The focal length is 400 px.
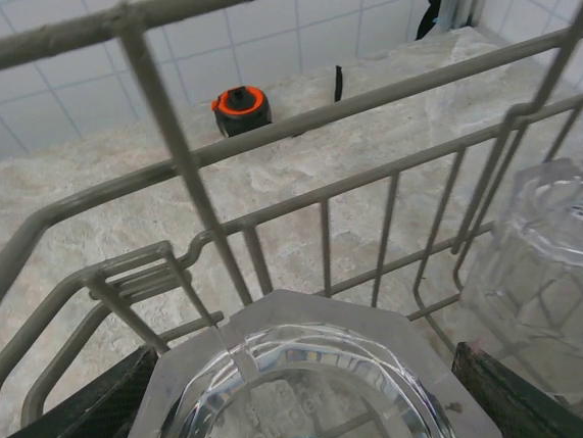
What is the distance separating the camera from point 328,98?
43.6cm

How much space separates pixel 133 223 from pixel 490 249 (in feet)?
0.932

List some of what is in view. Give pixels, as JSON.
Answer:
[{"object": "clear cup", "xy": [303, 394]}]

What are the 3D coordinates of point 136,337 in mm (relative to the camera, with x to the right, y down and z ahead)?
(-110, 84, 283)

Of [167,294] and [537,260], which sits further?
[167,294]

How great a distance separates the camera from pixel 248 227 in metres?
0.140

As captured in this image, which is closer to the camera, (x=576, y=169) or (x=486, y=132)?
(x=486, y=132)

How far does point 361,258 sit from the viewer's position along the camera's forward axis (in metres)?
0.310

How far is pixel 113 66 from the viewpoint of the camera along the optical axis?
444 mm

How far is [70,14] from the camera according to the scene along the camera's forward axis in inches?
15.51

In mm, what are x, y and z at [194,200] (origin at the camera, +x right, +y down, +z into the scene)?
(-26, -5, 106)

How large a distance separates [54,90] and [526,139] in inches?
19.42

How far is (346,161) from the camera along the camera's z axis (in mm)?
375

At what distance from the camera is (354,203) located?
1.127 ft

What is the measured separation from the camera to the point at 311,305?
0.295ft

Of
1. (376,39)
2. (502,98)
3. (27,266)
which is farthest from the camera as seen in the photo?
(376,39)

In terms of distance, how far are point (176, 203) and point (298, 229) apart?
0.377 ft

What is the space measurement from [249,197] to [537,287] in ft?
0.798
